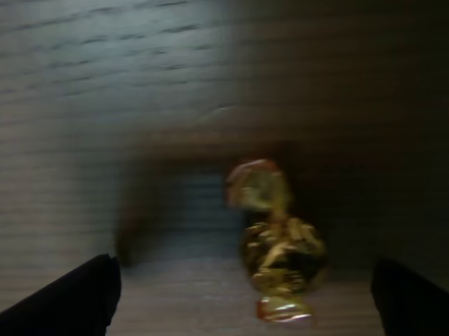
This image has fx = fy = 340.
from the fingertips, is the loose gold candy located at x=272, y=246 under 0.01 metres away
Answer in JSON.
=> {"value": false}
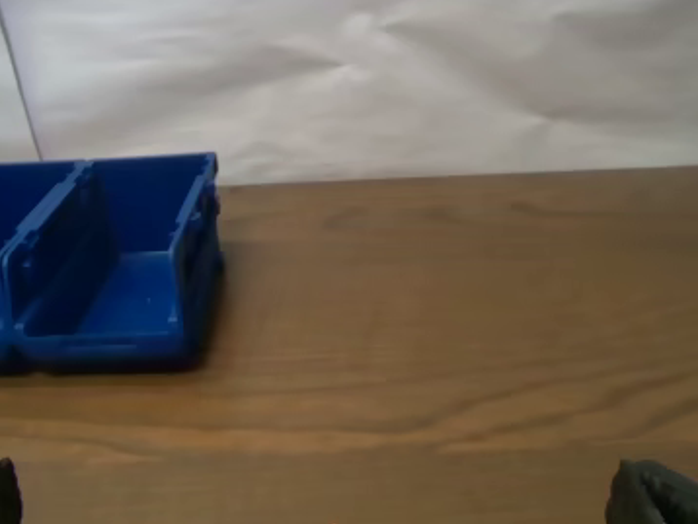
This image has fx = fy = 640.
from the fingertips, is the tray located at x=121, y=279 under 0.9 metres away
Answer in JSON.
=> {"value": true}
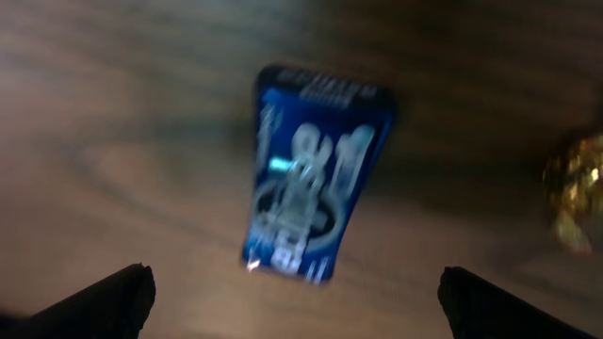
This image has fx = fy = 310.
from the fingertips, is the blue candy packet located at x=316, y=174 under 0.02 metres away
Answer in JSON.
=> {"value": false}
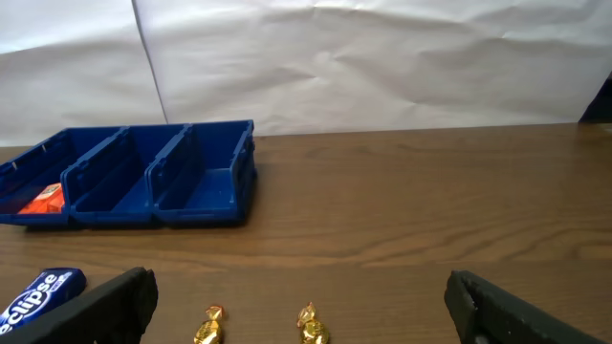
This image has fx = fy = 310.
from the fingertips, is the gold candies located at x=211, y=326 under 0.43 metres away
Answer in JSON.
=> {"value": true}
